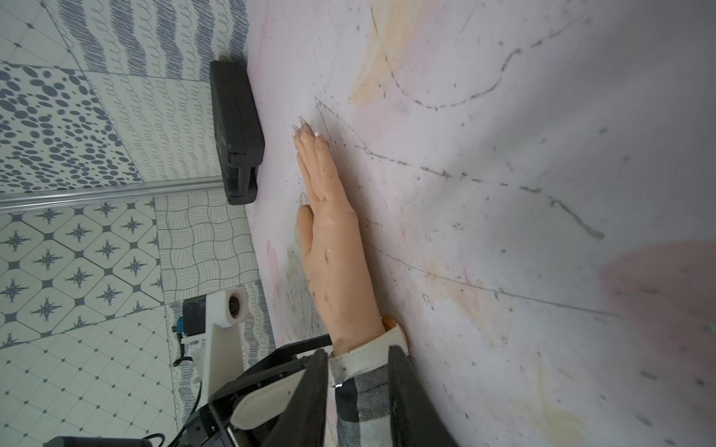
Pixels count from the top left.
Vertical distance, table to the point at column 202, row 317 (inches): 4.9
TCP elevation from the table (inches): 2.6
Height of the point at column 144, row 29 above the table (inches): 6.0
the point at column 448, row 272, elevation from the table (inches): 0.0
